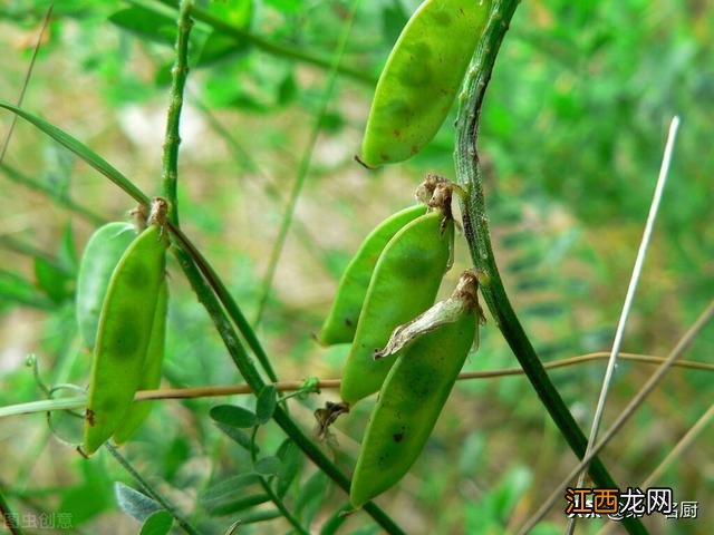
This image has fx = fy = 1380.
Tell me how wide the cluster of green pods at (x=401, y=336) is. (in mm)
16 mm.
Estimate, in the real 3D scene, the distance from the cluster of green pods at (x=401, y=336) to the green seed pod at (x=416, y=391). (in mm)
7 mm.
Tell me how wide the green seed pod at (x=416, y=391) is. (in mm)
7 mm.
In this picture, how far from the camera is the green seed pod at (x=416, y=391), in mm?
147 mm.
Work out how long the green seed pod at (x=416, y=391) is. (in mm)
28 mm.
